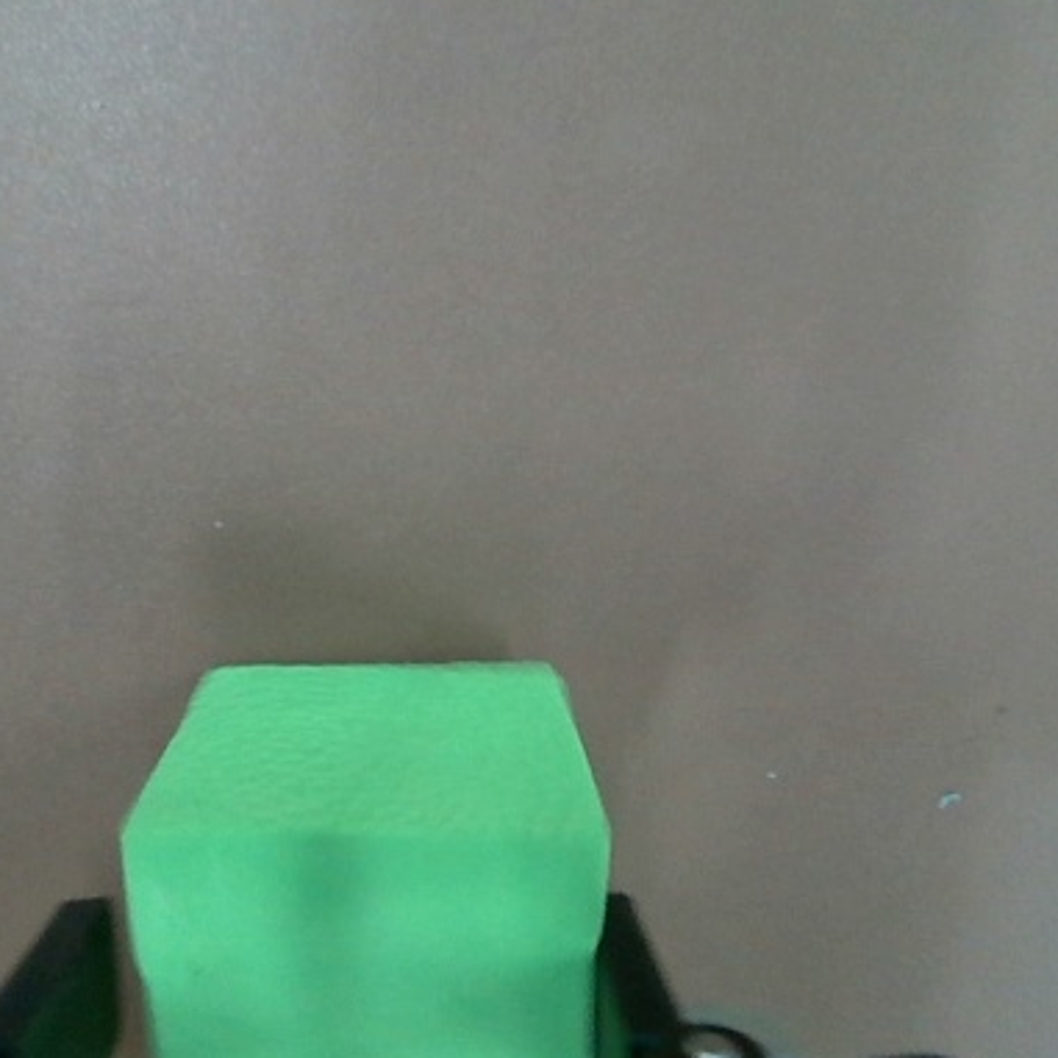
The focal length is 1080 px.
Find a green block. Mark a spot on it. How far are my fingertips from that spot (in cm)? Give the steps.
Where the fingertips would meet: at (347, 937), depth ≈ 16.4 cm
Green block: at (365, 848), depth ≈ 12.1 cm
Ahead = object depth - fingertip depth = 12.1 - 16.4 = -4.3 cm
Right of the fingertips ≈ 0.5 cm
Down from the fingertips ≈ -2.6 cm
Distance = √(ahead² + right² + down²) = √((-4.3)² + 0.5² + (-2.6)²) = 5.0 cm
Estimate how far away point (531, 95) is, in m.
0.173
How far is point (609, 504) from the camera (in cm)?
18.7
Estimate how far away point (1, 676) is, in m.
0.183
